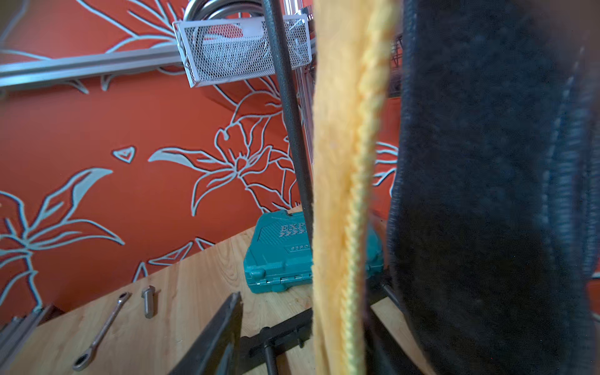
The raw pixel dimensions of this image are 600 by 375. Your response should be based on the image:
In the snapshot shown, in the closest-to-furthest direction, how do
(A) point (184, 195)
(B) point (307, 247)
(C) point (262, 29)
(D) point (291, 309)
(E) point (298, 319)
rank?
(E) point (298, 319), (D) point (291, 309), (B) point (307, 247), (C) point (262, 29), (A) point (184, 195)

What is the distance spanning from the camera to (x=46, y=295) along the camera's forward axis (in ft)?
1.52

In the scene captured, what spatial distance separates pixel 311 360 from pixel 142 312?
0.33 meters

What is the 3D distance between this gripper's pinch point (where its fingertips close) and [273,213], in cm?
41.4

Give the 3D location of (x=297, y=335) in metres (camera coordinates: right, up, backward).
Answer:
(0.005, -0.191, -0.281)

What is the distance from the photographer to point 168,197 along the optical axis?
52.9 centimetres

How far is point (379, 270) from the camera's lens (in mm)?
339

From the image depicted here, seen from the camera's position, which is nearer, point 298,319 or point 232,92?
point 298,319

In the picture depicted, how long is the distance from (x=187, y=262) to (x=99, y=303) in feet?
0.57

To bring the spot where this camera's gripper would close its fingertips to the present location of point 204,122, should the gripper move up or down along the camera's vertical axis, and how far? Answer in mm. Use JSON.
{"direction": "up", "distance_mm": 193}

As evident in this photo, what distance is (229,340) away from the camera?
6.9 centimetres

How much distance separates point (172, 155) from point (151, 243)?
8.57 inches

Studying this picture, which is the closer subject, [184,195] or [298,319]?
[298,319]

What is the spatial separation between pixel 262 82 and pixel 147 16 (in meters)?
0.27

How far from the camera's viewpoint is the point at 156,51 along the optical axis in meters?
0.44

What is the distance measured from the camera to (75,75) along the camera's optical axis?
392 mm

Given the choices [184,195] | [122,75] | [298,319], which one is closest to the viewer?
[298,319]

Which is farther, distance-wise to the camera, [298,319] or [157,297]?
[157,297]

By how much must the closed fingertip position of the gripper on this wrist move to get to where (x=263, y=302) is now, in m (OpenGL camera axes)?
(-0.051, -0.138, -0.261)

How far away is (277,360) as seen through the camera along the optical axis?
27.1cm

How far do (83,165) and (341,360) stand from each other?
1.976 ft

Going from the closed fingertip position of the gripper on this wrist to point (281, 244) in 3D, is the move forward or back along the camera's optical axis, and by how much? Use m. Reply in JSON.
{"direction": "forward", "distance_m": 0.299}

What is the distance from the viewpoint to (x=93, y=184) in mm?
458

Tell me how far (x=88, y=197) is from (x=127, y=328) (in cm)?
27.8

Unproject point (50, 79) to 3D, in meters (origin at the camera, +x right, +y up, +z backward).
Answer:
(-0.442, 0.175, -0.380)

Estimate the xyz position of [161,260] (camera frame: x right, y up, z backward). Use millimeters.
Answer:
(-348, -192, -555)

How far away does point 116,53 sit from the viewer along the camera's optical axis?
0.41m
